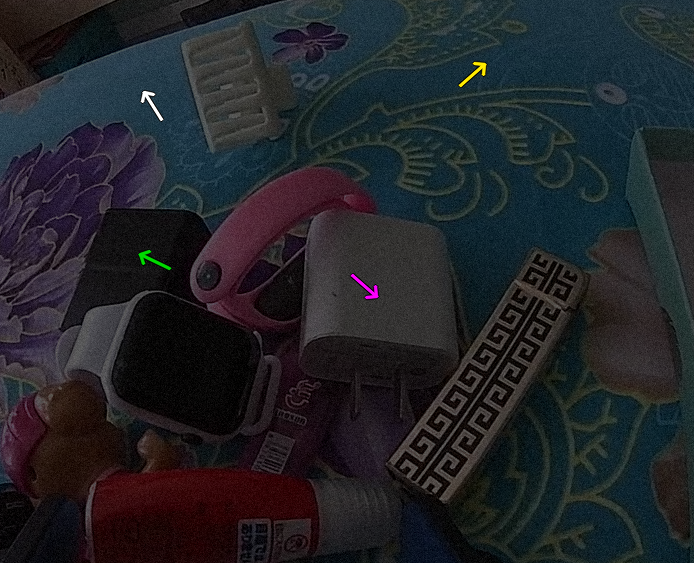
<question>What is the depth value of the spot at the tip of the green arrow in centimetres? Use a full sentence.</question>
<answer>Relative to the camera, the spot at the tip of the green arrow sits at a depth of 16.1 cm.</answer>
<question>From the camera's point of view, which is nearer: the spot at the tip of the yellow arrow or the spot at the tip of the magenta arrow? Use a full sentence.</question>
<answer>Looking at the spot at the tip of the yellow arrow and the spot at the tip of the magenta arrow, the camera sits closer to the spot at the tip of the magenta arrow.</answer>
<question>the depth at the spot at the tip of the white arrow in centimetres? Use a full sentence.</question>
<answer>Judging by eye, the spot at the tip of the white arrow is 28.4 cm from the camera.</answer>
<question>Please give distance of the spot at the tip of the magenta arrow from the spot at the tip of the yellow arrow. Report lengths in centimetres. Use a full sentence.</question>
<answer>From the spot at the tip of the magenta arrow to the spot at the tip of the yellow arrow it is 15.3 cm.</answer>
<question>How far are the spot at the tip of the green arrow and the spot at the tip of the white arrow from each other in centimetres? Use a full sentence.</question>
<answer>Between the spot at the tip of the green arrow and the spot at the tip of the white arrow, the distance is 17.3 cm.</answer>
